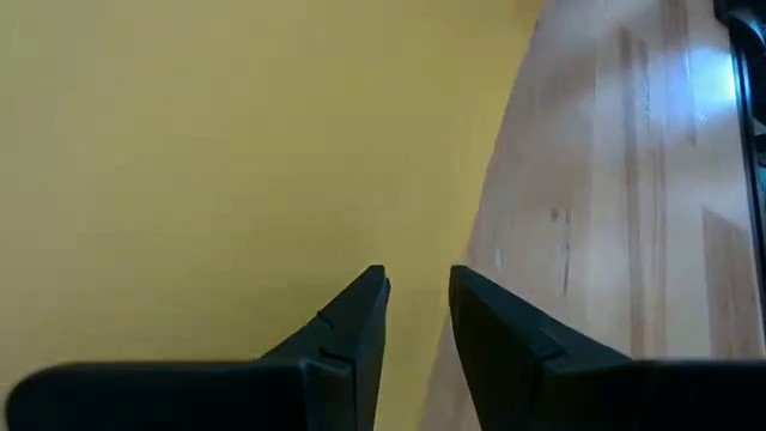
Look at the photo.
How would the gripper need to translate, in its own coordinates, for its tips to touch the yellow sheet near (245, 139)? Left 2.0 inches, then up 1.5 inches, then forward 0.7 inches
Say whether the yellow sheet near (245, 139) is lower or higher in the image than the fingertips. Higher
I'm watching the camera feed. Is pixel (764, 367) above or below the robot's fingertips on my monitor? Below
